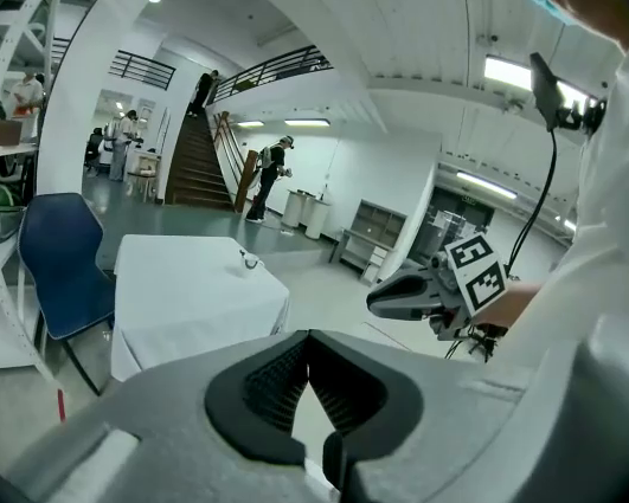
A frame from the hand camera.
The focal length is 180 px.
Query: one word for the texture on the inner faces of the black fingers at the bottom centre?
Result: ribbed
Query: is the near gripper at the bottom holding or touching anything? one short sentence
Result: No, it isn't holding or touching any object.
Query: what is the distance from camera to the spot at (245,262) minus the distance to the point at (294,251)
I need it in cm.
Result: -172
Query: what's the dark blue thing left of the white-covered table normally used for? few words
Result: sitting on
